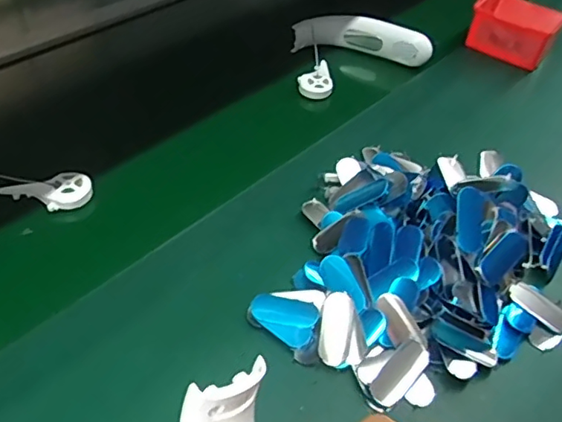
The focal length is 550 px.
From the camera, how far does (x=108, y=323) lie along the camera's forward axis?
45.8 centimetres

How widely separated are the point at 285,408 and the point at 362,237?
0.545 ft

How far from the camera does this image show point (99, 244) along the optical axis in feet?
1.953

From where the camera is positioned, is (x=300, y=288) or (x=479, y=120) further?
(x=479, y=120)

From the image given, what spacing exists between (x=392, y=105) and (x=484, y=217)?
0.321 m

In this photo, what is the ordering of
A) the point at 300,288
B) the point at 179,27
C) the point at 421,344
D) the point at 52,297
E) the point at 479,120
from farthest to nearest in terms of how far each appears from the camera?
the point at 179,27, the point at 479,120, the point at 52,297, the point at 300,288, the point at 421,344

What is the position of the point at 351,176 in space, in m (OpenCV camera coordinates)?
(0.075, -0.037, 0.583)

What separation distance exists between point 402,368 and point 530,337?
0.406 feet

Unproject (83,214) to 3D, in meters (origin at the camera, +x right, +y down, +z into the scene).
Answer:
(-0.206, 0.003, 0.588)

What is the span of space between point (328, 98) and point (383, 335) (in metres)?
0.369

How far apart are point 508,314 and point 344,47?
0.471m

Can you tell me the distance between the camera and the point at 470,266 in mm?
476

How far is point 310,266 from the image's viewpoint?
19.78 inches

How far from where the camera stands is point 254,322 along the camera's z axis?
1.573ft

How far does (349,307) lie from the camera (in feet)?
1.526

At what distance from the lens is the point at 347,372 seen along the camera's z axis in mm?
449

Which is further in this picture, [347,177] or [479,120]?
[479,120]

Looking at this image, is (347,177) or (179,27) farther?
(179,27)

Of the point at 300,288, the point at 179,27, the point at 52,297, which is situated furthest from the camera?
the point at 179,27

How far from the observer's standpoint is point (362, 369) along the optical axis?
44.7cm

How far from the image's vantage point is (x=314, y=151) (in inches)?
23.44

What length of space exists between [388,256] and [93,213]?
0.316 meters

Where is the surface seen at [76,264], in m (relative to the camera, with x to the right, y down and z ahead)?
(-0.210, 0.055, 0.582)
